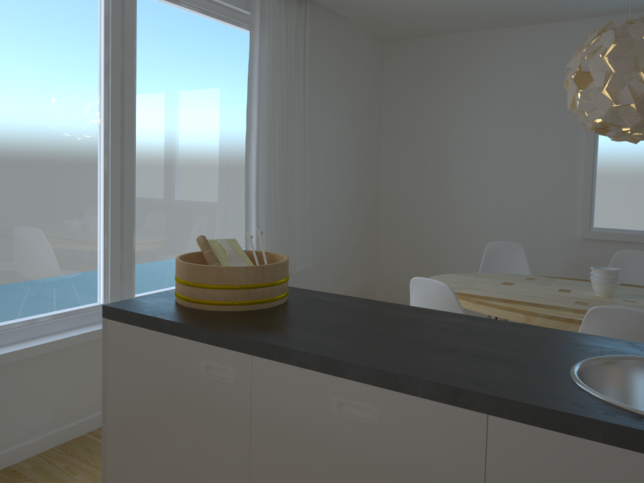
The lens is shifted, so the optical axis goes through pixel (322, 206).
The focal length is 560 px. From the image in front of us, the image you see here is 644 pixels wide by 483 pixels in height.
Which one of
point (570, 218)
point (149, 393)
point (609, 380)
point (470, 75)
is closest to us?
point (609, 380)

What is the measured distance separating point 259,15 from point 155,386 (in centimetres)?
284

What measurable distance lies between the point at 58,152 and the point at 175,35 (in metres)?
1.07

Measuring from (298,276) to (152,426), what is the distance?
2.87 m

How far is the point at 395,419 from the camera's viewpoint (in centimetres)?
121

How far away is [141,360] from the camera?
165 cm

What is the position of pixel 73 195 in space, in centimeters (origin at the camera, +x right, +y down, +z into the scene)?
(-128, -6, 286)

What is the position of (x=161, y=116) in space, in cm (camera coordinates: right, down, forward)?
(-96, -54, 333)

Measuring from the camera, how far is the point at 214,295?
5.56 ft

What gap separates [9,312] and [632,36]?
3260 mm

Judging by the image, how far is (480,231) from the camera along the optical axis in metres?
5.10

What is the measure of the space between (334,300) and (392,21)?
11.6 feet

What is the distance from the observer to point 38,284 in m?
2.73

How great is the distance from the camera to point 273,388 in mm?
1385

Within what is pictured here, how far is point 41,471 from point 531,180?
163 inches

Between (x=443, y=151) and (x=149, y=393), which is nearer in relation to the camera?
(x=149, y=393)

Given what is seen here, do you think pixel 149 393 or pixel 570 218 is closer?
pixel 149 393

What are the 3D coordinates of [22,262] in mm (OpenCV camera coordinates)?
(-1428, 268, 2658)

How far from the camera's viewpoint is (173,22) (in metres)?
3.36

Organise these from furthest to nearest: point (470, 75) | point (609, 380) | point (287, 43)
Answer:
1. point (470, 75)
2. point (287, 43)
3. point (609, 380)

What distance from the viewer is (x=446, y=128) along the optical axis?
524cm

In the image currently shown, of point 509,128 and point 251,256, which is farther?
point 509,128

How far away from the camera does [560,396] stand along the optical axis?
110 cm
